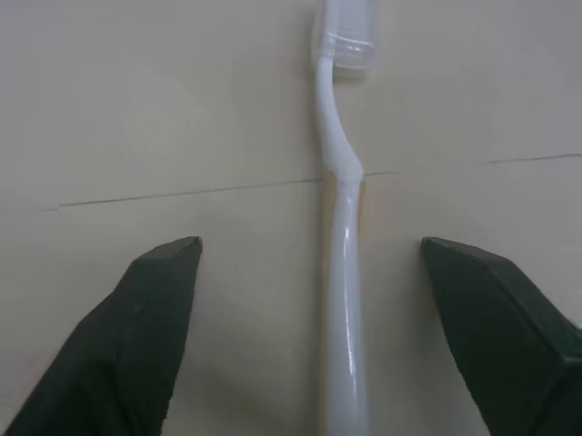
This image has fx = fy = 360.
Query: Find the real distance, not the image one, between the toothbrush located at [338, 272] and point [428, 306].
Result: 27 millimetres.
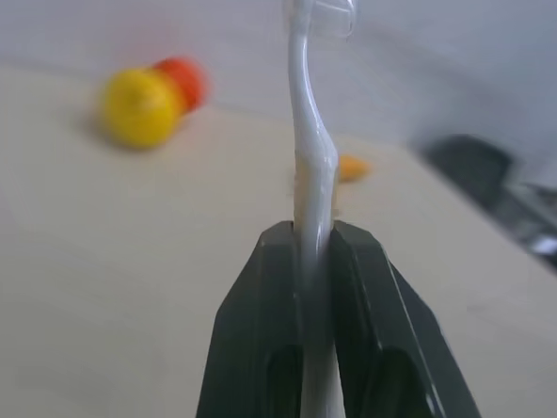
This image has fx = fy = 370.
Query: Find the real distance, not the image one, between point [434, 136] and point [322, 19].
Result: 811 millimetres.
